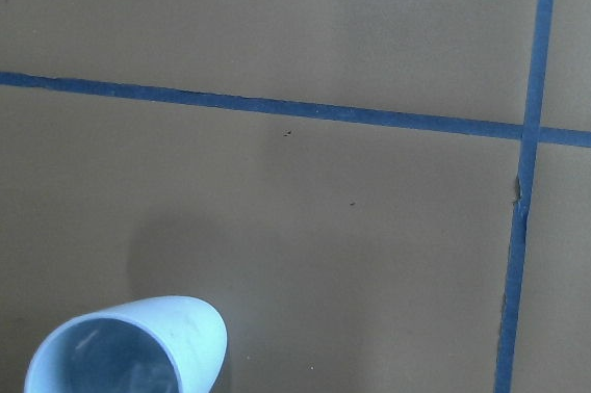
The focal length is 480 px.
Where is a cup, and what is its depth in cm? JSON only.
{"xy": [136, 365], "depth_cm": 30.0}
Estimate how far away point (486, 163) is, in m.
0.314
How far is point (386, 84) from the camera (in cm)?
32.2
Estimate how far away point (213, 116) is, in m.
0.332
